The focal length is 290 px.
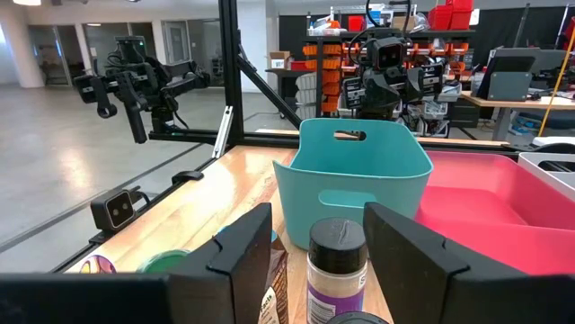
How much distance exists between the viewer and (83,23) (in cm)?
465.4

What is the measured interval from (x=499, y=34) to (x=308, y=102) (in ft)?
8.055

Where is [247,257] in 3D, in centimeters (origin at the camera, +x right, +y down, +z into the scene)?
(-1.0, 2.2, 6.9)

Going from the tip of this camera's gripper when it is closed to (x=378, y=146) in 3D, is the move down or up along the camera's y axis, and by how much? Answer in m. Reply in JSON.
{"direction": "up", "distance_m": 0.052}

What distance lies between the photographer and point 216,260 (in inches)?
2.46

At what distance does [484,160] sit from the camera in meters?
0.528

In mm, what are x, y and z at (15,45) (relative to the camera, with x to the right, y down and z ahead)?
(-4329, -1868, 4547)

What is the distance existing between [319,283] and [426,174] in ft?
0.604

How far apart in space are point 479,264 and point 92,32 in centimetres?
610.7

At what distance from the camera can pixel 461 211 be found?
0.462 m

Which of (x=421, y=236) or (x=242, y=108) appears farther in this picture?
(x=242, y=108)

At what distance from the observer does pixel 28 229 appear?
1.758 metres

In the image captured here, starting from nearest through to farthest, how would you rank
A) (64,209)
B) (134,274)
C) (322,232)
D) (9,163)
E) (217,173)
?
(134,274) < (322,232) < (217,173) < (64,209) < (9,163)

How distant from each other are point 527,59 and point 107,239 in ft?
7.912

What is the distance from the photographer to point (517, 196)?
453mm

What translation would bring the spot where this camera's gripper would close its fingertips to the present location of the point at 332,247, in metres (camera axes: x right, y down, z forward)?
(0.018, 0.037, 0.082)

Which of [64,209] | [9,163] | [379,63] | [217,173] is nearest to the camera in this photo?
[379,63]

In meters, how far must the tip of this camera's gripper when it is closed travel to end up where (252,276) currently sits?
0.041

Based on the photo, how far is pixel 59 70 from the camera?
4.862 meters

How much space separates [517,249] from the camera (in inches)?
13.15

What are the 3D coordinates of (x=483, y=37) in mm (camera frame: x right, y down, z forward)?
(2279, -1474, 3348)

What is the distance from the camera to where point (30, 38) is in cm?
466.3

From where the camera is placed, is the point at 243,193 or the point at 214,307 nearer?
the point at 214,307

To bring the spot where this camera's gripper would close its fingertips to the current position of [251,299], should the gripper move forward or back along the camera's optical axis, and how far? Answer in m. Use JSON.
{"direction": "back", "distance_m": 0.035}

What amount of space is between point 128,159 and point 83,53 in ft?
11.080

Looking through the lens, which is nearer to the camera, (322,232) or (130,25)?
(322,232)

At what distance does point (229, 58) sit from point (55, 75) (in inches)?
228.28
